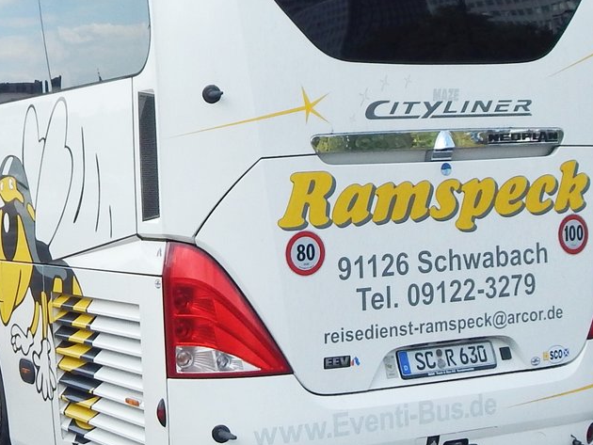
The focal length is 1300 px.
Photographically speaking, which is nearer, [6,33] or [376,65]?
[376,65]

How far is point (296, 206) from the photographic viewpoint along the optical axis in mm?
5799

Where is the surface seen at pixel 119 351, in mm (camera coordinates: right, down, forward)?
(-828, 603, 6037)

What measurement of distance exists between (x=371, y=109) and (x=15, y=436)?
2.92m

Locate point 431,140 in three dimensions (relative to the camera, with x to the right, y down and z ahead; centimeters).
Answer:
(63, -39, 615)

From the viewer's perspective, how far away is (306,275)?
19.1ft

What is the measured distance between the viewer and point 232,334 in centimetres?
566

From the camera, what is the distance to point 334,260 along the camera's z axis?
5.92 m

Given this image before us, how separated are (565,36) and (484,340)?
1.60 m

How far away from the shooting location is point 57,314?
6.63 metres

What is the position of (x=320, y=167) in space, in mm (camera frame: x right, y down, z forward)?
(107, -246, 5855)

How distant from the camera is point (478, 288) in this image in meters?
6.34

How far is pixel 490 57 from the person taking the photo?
20.9 feet

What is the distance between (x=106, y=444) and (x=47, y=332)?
32.5 inches

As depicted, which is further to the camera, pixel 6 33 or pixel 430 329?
pixel 6 33

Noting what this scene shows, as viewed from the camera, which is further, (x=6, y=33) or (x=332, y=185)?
(x=6, y=33)

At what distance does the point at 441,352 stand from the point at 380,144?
41.1 inches

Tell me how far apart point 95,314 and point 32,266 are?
2.73ft

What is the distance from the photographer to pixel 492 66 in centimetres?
637

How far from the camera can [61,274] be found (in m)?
6.55

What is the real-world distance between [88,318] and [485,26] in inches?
94.7
